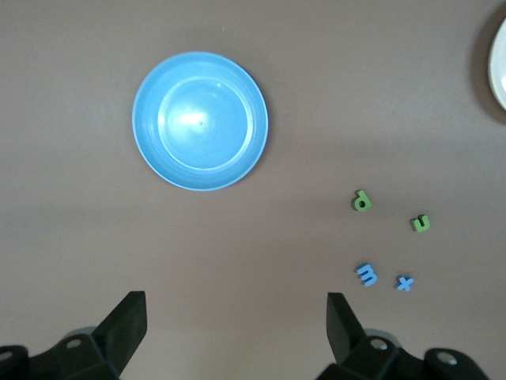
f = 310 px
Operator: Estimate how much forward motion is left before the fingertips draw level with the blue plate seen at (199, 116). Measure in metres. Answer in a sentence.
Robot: Only counting the approach direction, the blue plate seen at (199, 116) is forward of the fingertip plane by 0.315m.
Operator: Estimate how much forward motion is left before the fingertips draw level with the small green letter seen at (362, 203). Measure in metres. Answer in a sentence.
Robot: Only counting the approach direction, the small green letter seen at (362, 203) is forward of the fingertip plane by 0.342m.
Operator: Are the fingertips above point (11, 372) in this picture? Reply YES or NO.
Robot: YES.
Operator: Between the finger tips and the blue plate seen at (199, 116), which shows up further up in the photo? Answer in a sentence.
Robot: The blue plate seen at (199, 116) is further up in the photo.
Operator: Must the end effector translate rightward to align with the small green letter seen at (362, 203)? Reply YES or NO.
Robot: YES
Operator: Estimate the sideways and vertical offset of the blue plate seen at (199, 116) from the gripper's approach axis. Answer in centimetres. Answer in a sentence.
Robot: The in-plane displacement from the gripper axis to the blue plate seen at (199, 116) amounts to 7.5cm left and 15.1cm up.
